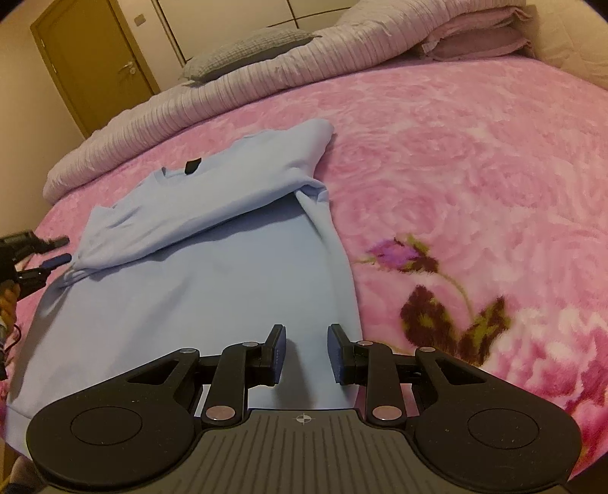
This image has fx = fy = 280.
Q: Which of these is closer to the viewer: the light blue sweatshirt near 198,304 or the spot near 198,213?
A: light blue sweatshirt
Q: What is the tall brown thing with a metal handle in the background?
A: A door
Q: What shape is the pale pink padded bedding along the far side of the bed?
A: It is a long, rounded roll, like a bolster.
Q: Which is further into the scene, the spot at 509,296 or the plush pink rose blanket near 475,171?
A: plush pink rose blanket near 475,171
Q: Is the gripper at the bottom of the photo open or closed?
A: Open
